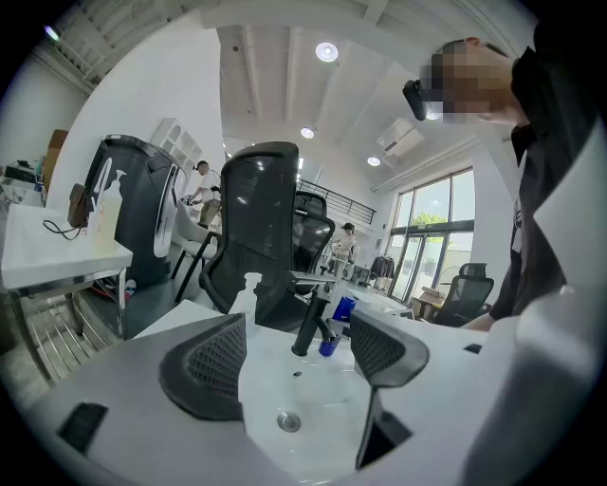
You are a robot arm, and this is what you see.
The camera's distance to point (383, 162) comes out to 540 cm.
As the crow flies, point (415, 184) to point (365, 117) is 311 cm.
The segment joining point (383, 162) and point (373, 136) has a length of 146 cm.
Along the camera's viewing axis, point (365, 117) is 380 cm out.
When point (229, 201) and point (373, 136) are compared by camera distance, the farther is point (373, 136).
Of point (339, 215) and point (334, 324), the one nearer the lens is point (334, 324).
